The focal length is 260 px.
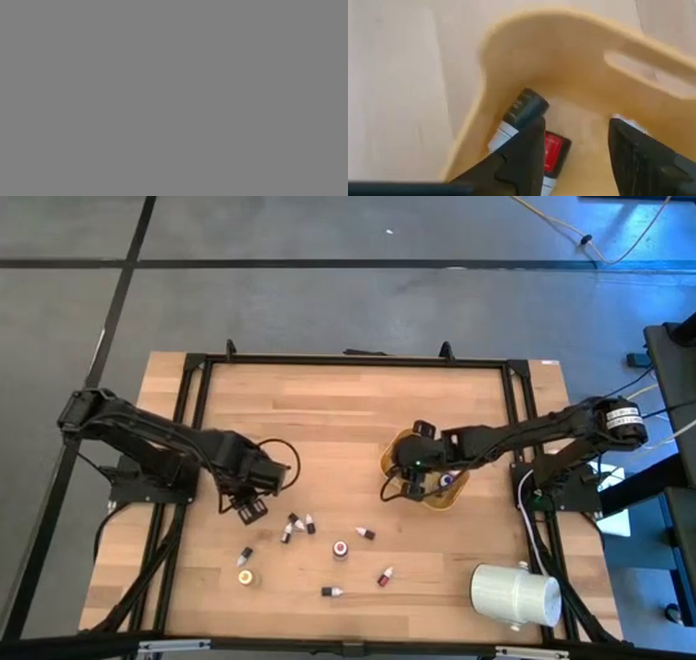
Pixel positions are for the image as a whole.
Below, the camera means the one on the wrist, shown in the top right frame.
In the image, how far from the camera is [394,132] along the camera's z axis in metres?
0.17

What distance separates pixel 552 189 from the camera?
6.21 inches

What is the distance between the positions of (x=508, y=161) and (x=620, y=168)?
0.04m

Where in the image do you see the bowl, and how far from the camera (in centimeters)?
(682, 124), 13.5 centimeters

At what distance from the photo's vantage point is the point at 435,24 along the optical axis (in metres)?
0.18

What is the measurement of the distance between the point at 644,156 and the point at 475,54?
0.13 metres

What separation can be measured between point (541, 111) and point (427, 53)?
8.4 centimetres

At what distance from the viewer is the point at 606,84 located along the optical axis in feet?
0.46

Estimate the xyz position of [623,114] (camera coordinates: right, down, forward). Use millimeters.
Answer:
(64, 10, 161)

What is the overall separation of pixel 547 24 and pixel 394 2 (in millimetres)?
126

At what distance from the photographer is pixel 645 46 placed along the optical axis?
104 millimetres

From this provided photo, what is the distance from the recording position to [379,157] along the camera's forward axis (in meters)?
0.17

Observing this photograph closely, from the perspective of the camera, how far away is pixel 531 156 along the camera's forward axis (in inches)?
2.96

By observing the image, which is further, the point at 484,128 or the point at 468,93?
the point at 468,93

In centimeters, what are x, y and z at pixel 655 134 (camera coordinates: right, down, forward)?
(8.3, 2.2, 15.6)

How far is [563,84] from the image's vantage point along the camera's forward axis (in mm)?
157

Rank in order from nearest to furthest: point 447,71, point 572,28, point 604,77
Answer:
point 572,28 < point 604,77 < point 447,71

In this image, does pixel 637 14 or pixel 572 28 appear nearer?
pixel 572 28
